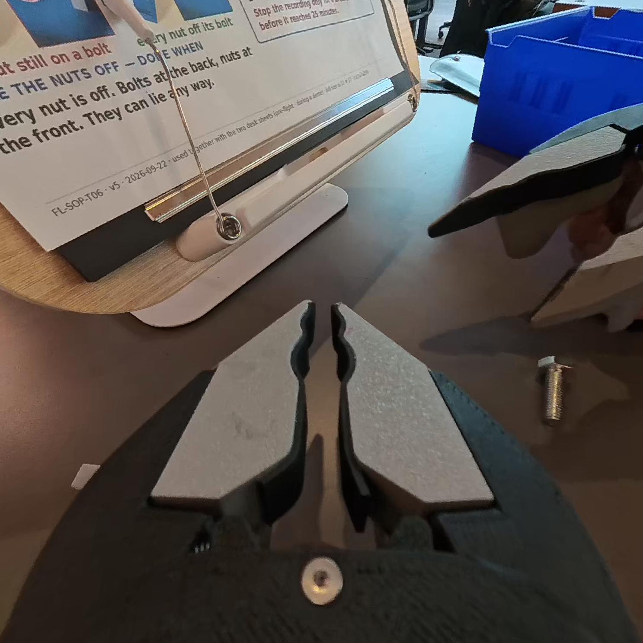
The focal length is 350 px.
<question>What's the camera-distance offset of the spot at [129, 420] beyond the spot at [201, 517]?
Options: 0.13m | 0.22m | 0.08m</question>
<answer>0.13m</answer>
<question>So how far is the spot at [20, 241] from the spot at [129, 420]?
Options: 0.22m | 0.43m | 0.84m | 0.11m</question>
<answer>0.11m</answer>
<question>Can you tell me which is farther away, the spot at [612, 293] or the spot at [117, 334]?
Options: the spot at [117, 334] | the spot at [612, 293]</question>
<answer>the spot at [117, 334]</answer>
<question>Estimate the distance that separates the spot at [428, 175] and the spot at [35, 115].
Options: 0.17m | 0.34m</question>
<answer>0.34m</answer>
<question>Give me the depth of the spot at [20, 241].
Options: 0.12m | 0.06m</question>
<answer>0.12m</answer>
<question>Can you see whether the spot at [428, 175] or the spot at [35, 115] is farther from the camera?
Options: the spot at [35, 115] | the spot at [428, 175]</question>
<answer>the spot at [428, 175]</answer>
